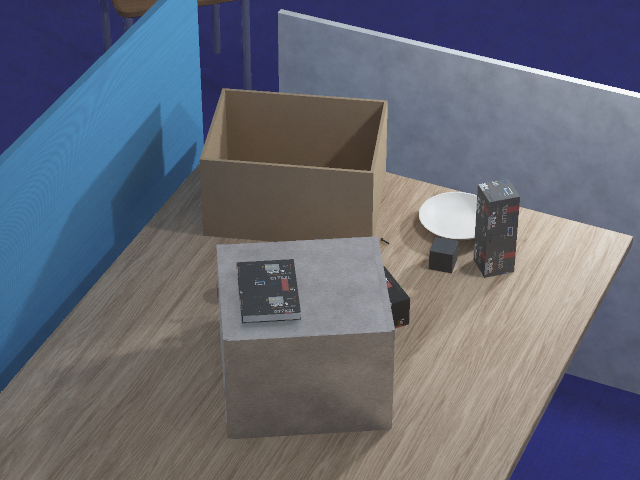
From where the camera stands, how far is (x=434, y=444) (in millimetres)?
3919

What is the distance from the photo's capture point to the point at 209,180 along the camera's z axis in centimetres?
437.6

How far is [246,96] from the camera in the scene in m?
4.575

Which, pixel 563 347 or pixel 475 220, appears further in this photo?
pixel 475 220

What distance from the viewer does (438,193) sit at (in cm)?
461.1

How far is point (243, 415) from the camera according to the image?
3.894 meters

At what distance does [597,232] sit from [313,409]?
0.962 meters

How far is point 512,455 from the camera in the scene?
389.4cm

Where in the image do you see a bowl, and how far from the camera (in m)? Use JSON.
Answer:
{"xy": [450, 215], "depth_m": 4.534}

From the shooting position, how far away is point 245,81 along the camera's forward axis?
20.352ft

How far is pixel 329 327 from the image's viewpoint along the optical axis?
3801mm

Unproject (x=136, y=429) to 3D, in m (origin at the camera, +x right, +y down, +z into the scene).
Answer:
(-0.382, 0.394, 3.955)

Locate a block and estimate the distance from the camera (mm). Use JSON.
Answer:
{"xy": [443, 255], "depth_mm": 4340}

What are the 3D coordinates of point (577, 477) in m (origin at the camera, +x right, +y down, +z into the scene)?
(0.668, 0.616, 4.932)

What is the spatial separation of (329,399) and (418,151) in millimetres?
1292

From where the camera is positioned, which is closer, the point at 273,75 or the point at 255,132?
the point at 255,132

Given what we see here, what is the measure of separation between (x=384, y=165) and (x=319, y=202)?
11.61 inches

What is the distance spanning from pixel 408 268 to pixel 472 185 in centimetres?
69.8

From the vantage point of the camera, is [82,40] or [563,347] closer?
[563,347]
